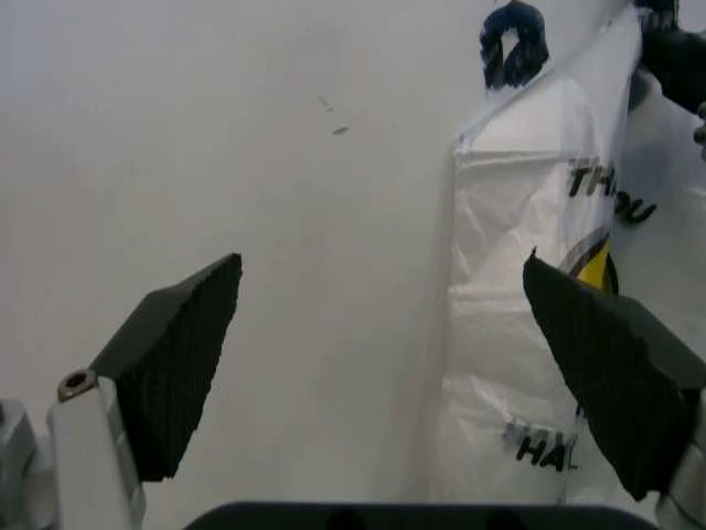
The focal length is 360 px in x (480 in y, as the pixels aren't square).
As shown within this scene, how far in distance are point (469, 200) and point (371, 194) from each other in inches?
3.37

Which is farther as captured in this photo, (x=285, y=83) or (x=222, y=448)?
(x=222, y=448)

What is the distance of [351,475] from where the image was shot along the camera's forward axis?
359mm

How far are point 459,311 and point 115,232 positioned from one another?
0.296m

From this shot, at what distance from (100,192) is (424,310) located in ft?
0.942

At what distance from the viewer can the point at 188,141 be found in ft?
0.939

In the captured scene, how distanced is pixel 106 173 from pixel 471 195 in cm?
30.3

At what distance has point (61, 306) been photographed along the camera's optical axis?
0.987ft

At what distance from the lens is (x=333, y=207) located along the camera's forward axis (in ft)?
1.023

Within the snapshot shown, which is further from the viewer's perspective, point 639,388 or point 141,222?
point 141,222

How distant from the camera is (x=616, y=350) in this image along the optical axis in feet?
0.277

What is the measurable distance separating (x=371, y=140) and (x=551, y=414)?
0.213 m

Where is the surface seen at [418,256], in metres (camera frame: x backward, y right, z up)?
(-0.329, 0.060, 0.007)

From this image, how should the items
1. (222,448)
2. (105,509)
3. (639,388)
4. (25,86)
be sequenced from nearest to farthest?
(105,509) → (639,388) → (25,86) → (222,448)

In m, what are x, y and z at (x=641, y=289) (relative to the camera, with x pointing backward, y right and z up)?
(-0.354, 0.286, -0.017)

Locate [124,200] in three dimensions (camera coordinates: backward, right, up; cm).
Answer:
(-28.9, -18.8, 4.1)

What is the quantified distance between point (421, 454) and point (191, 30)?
348 mm

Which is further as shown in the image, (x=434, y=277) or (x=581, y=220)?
(x=434, y=277)

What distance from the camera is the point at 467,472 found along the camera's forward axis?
285mm

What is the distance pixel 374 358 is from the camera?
34.2 cm

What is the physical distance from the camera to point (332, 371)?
1.119ft

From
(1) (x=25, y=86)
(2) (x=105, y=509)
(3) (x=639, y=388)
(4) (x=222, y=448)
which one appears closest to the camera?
(2) (x=105, y=509)

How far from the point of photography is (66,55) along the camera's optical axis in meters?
0.263
